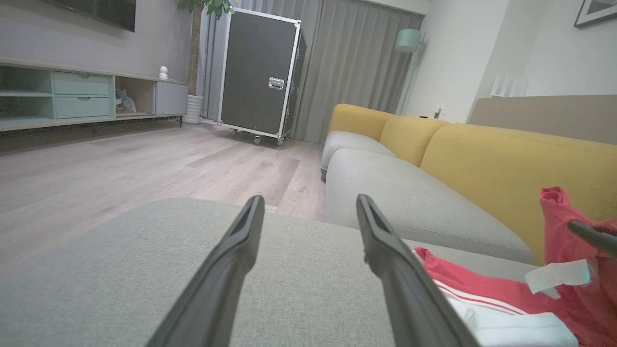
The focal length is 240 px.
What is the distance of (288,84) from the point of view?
2.434 meters

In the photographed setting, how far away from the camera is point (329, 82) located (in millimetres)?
3434

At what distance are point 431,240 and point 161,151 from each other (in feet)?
6.200

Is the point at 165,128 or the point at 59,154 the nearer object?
the point at 59,154

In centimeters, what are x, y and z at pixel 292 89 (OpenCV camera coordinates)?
(-17.4, -107.4, 269.9)

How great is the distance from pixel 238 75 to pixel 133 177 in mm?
1603

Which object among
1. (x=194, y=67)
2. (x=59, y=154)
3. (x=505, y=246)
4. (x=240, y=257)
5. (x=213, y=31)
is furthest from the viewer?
(x=213, y=31)

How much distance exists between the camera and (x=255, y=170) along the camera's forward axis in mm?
1808

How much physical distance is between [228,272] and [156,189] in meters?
1.368

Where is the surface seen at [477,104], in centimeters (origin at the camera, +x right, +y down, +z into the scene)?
(121.6, -56.3, 165.0)

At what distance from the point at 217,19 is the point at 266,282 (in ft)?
12.697

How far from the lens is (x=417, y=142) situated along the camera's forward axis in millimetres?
1724

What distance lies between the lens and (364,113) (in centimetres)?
272.3

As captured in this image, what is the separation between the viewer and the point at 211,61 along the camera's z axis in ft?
11.000

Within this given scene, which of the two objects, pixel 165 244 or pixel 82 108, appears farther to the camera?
pixel 82 108

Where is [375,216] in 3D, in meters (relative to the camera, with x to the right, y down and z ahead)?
(0.026, 0.013, 0.092)

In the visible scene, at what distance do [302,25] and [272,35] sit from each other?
47.63 inches

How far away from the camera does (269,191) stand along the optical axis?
1.501 metres

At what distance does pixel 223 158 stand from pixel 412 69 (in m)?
2.791

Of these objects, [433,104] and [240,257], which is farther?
[433,104]

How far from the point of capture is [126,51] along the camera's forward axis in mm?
2101

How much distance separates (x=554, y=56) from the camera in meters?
1.361

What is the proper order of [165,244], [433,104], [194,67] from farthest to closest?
[194,67], [433,104], [165,244]
